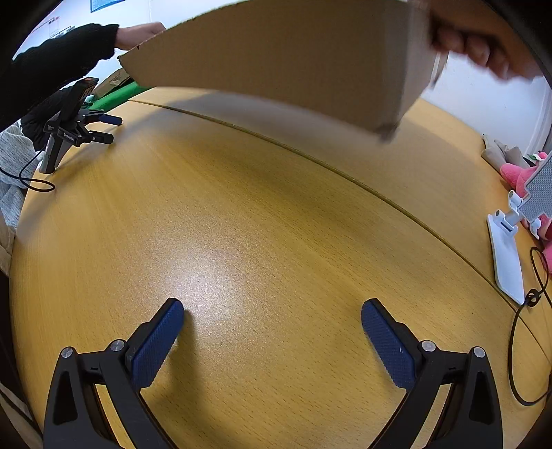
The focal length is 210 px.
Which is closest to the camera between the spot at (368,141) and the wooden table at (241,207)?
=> the wooden table at (241,207)
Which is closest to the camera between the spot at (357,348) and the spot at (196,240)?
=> the spot at (357,348)
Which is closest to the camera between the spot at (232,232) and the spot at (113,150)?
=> the spot at (232,232)
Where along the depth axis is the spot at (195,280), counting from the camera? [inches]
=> around 5.3in
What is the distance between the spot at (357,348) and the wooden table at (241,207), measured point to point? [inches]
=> around 5.3in
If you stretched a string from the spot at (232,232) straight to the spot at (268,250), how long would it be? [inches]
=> around 1.2in
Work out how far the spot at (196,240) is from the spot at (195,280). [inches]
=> around 1.3in
